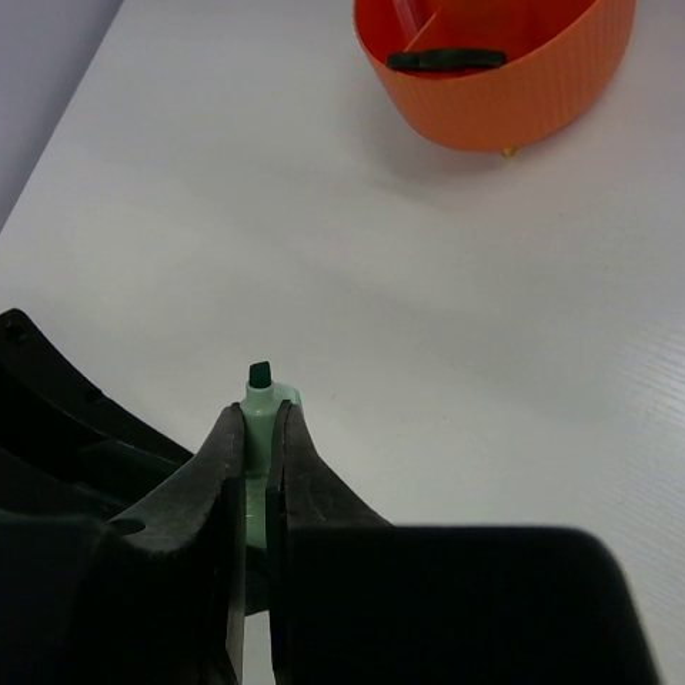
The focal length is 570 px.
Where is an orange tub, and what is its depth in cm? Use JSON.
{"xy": [565, 46], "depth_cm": 27.6}
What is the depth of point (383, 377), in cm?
36.7
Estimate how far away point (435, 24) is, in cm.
30.7
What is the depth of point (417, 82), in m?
0.306
